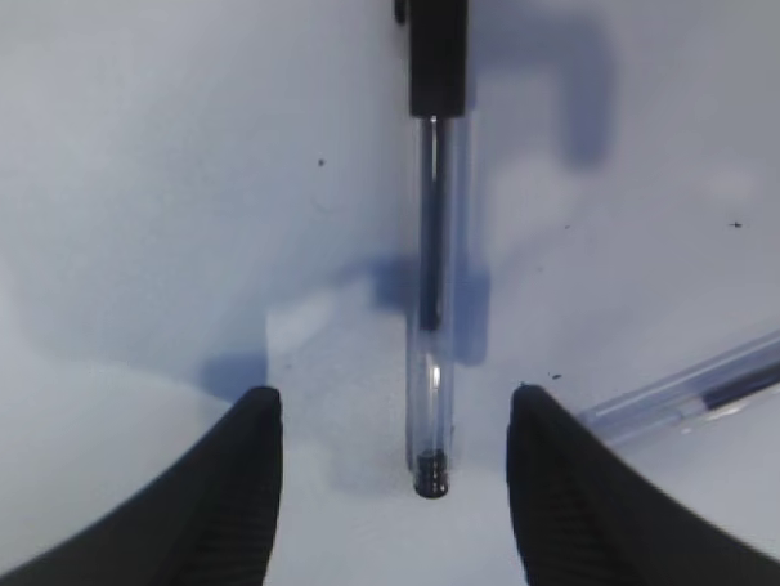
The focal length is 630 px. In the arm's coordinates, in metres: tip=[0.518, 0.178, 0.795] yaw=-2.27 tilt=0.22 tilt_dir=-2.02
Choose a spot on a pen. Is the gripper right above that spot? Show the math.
Pen: at (431, 3)
Going straight down, the gripper lands at: (377, 382)
Error right in the image: about 0.008 m
Error up in the image: about 0.076 m
Image right, in the arm's axes = (cos(yaw), sin(yaw)) = (cos(-2.27), sin(-2.27)) = (-0.644, -0.765)
Image up, in the arm's axes = (-sin(yaw), cos(yaw)) = (0.765, -0.644)
Move = error right * image right + error up * image up = 0.008 * (-0.644, -0.765) + 0.076 * (0.765, -0.644) = (0.053, -0.055) m
Goal = tip + move = (0.518, 0.178) + (0.053, -0.055) = (0.571, 0.123) m
Length of the move = sqrt(0.053^2 + (-0.055)^2) = 0.076 m
Lined up (within 0.02 m)? 0.076 >= 0.02, so no
